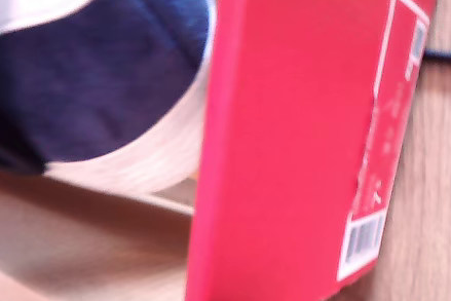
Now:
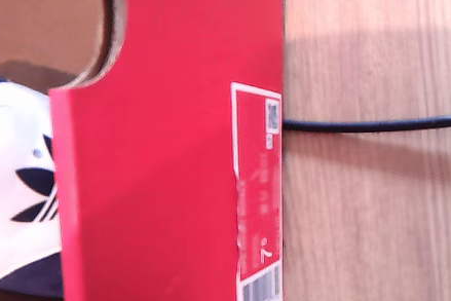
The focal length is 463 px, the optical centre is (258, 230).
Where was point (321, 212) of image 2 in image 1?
out of view
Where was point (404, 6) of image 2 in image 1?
out of view
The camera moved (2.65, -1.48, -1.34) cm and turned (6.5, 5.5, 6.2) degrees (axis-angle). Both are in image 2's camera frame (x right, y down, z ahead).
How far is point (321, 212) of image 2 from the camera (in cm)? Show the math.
In image 1: out of view, so can't triangulate
Depth by eye ≈ 19.7 cm
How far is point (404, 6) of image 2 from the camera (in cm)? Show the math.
In image 1: out of view, so can't triangulate
Depth by eye ≈ 17.5 cm
